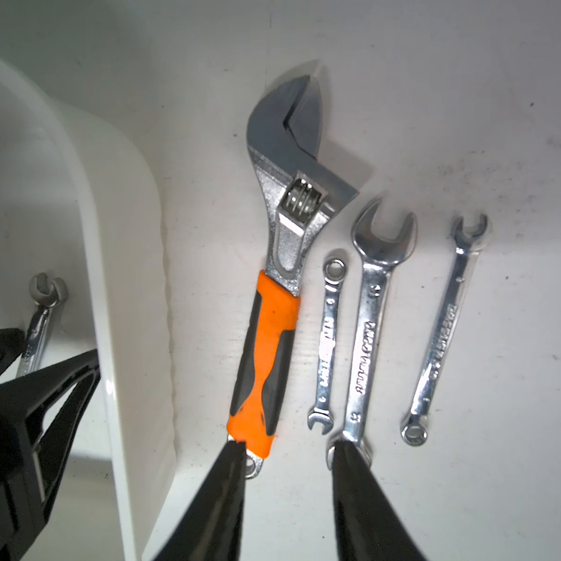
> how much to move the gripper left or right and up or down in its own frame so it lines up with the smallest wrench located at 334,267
The sideways and vertical offset from the gripper's axis to the smallest wrench located at 334,267 is 2.6 cm right and 2.2 cm up.
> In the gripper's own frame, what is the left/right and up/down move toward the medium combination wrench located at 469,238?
About 8.6 cm right and 3.8 cm up.
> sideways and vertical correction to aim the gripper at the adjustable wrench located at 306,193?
Move 1.0 cm right and 5.7 cm up to align with the adjustable wrench located at 306,193.
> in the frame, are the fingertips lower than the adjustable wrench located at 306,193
Yes.
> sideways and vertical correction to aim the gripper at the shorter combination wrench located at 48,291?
13.5 cm left and 0.2 cm up in the gripper's own frame.
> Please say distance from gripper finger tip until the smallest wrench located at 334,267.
Something like 8.8 cm.
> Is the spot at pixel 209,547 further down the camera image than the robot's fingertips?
Yes.
